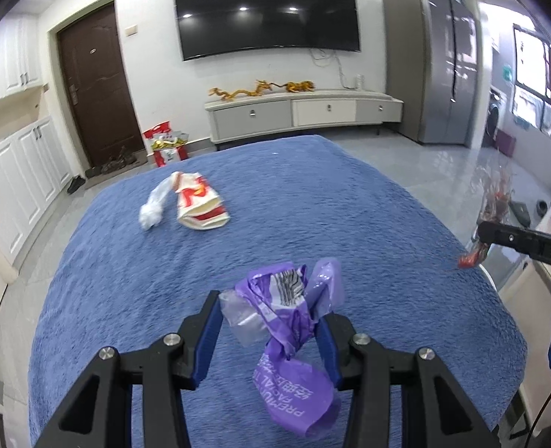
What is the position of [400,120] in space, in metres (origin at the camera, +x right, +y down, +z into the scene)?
(1.247, -1.046, 1.874)

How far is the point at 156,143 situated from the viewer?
151.8cm

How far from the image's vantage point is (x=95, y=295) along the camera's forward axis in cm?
21.1

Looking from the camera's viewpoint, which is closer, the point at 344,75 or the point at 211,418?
the point at 211,418

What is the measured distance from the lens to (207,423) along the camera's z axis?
0.117 meters

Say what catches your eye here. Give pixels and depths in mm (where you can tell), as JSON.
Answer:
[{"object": "dark door", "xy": [95, 85]}, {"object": "purple plastic wrapper", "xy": [295, 387], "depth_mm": 80}, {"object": "blue cloth", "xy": [307, 208], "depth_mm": 308}, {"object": "low console", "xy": [300, 113], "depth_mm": 1635}, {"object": "wall TV", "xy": [266, 18]}]

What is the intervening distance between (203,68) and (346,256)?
1855 mm

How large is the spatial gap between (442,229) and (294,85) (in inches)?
69.59

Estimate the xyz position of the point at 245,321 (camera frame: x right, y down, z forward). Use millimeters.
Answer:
(-15, 50, 108)

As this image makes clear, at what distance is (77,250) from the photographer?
10.98 inches

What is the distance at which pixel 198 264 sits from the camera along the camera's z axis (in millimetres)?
245

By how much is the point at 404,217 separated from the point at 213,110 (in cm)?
152.4

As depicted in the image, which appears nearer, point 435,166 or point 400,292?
point 400,292

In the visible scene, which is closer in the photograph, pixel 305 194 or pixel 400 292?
pixel 400 292

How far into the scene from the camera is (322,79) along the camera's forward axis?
1.739 m

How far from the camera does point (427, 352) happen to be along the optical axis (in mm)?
60

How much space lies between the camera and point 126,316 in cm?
19.2

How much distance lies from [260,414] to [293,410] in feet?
0.279
